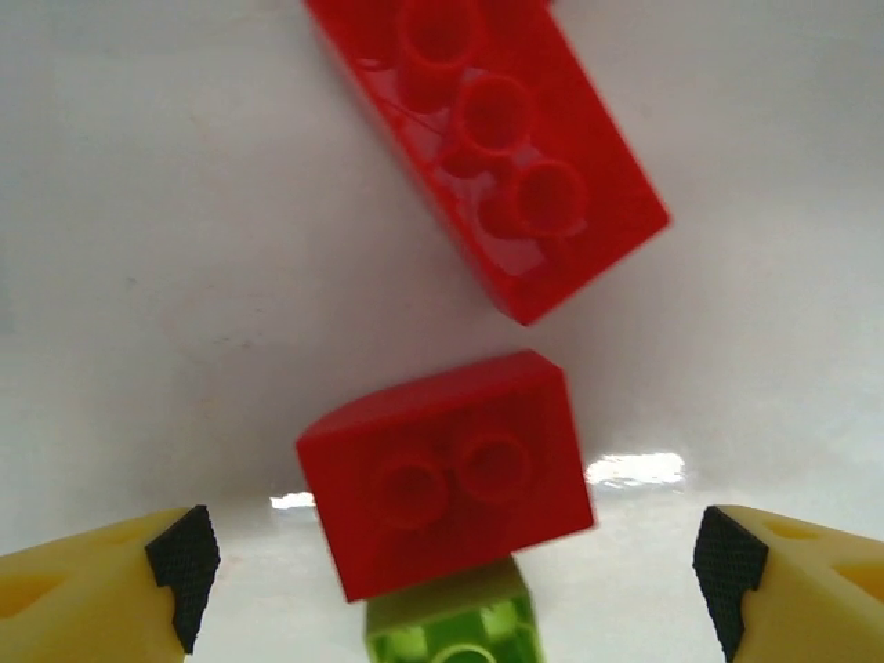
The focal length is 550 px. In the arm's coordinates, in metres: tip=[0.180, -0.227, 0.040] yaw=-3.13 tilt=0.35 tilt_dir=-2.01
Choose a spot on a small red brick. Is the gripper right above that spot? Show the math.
Small red brick: pixel (445, 470)
Going straight down, the gripper lands at: (447, 520)
Gap right in the image ≈ 0.000 m
Gap up in the image ≈ 0.009 m
Image right, in the arm's axes = (cos(yaw), sin(yaw)) = (cos(-3.13), sin(-3.13)) = (-1.000, -0.012)
Image up, in the arm's axes = (-sin(yaw), cos(yaw)) = (0.012, -1.000)
Move = gap right * image right + gap up * image up = 0.000 * (-1.000, -0.012) + 0.009 * (0.012, -1.000) = (0.000, -0.009) m
New position = tip + move = (0.180, -0.227) + (0.000, -0.009) = (0.180, -0.236) m
Distance to move = sqrt(0.000^2 + (-0.009)^2) = 0.009 m
Lined up (within 0.02 m)? 0.009 < 0.02, so yes
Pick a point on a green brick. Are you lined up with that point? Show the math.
Green brick: pixel (449, 629)
Going straight down, the gripper lands at: (447, 520)
Gap right in the image ≈ 0.001 m
Gap up in the image ≈ -0.024 m
Image right, in the arm's axes = (cos(yaw), sin(yaw)) = (cos(-3.13), sin(-3.13)) = (-1.000, -0.012)
Image up, in the arm's axes = (-sin(yaw), cos(yaw)) = (0.012, -1.000)
Move = gap right * image right + gap up * image up = 0.001 * (-1.000, -0.012) + (-0.024) * (0.012, -1.000) = (-0.001, 0.024) m
New position = tip + move = (0.180, -0.227) + (-0.001, 0.024) = (0.179, -0.203) m
Distance to move = sqrt((-0.001)^2 + 0.024^2) = 0.024 m
Lined up (within 0.02 m)? 0.024 >= 0.02, so no
